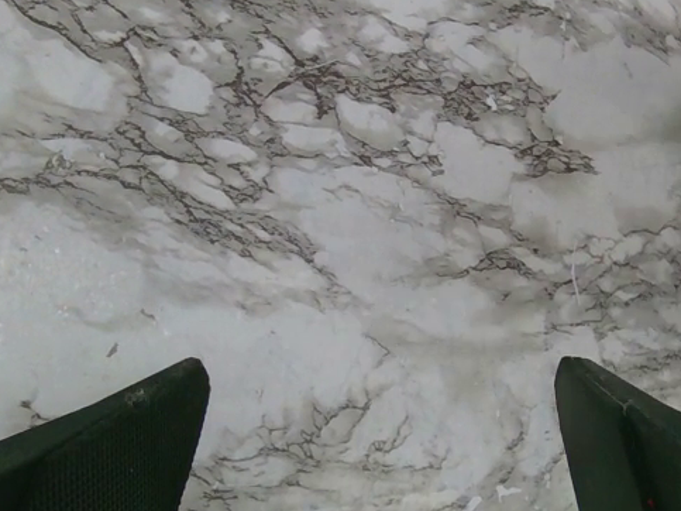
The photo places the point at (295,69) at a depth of 30.6 centimetres.
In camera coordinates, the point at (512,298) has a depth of 34.7 centimetres.
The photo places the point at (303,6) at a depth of 31.1 centimetres.
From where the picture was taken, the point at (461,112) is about 34.5 centimetres away.
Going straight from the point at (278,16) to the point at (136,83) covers 7.7 centimetres.
